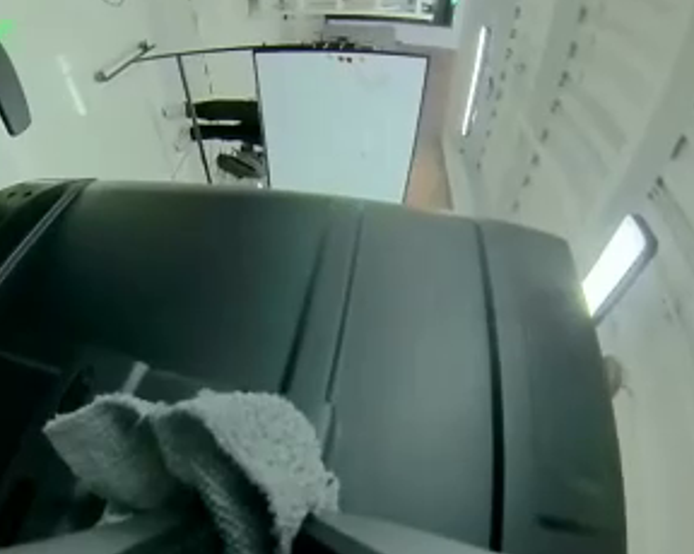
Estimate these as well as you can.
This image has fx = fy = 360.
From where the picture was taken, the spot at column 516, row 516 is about 183 millimetres away.
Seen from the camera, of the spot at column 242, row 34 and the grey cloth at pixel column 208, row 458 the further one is the spot at column 242, row 34.
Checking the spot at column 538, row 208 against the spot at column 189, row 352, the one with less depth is the spot at column 189, row 352.
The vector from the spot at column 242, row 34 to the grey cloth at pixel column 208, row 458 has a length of 4088 millimetres.
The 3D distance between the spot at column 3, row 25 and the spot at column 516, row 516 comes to 1953 millimetres.
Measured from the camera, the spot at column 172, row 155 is 2229 millimetres away.
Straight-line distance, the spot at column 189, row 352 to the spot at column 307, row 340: 81 millimetres.
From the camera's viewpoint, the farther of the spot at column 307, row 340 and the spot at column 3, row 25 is the spot at column 3, row 25.
